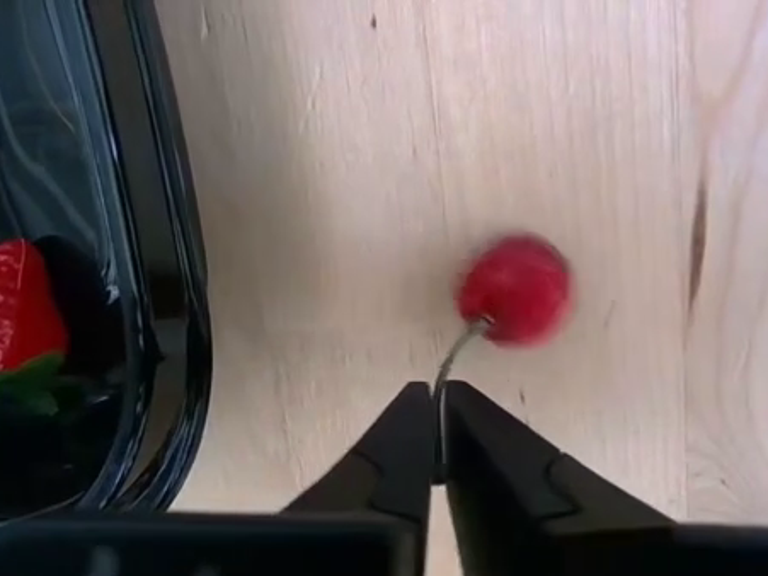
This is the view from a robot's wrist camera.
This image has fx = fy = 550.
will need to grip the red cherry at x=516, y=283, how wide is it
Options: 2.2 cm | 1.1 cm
2.2 cm
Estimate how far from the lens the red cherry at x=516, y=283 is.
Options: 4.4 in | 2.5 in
4.4 in
